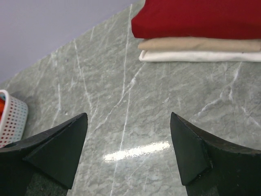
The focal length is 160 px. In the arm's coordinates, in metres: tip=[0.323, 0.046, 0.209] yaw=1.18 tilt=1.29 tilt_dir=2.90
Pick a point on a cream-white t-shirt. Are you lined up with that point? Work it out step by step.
Cream-white t-shirt: at (200, 56)
Spot straight below the gripper: (180, 140)
Gap right in the image ≈ 0.063 m
Gap up in the image ≈ 0.159 m
Image right, in the arm's axes = (cos(yaw), sin(yaw)) = (cos(1.18), sin(1.18)) = (0.381, 0.925)
Image up, in the arm's axes = (-sin(yaw), cos(yaw)) = (-0.925, 0.381)
Move = gap right × image right + gap up × image up = 0.063 × (0.381, 0.925) + 0.159 × (-0.925, 0.381) = (-0.123, 0.119) m
Goal = tip + move = (0.323, 0.046) + (-0.123, 0.119) = (0.200, 0.165) m
Distance to move = √((-0.123)² + 0.119²) = 0.171 m
Lined up (within 0.02 m)? 0.171 ≥ 0.02, so no
